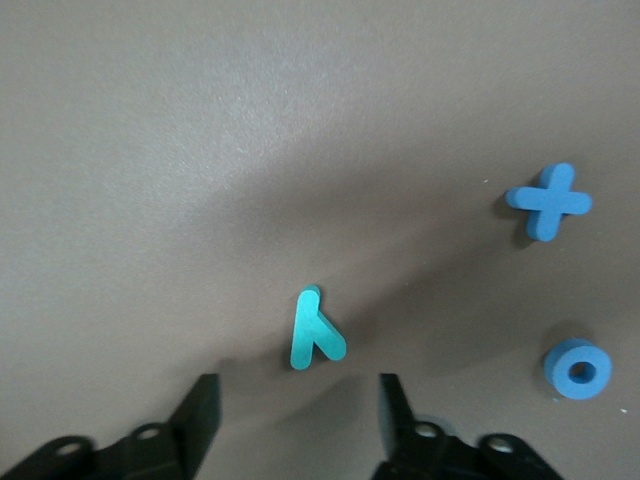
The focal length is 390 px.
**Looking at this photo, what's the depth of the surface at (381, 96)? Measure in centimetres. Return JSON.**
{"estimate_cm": 14.7}

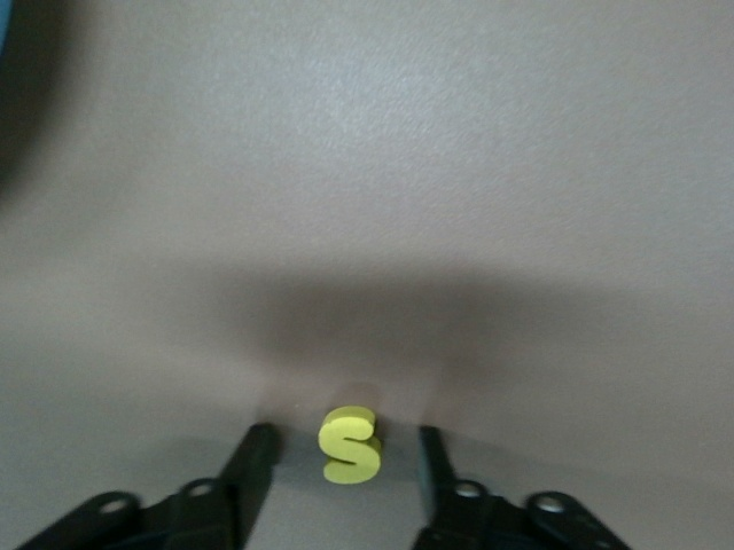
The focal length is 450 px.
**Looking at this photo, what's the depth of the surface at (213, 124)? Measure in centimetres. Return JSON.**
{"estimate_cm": 13.6}

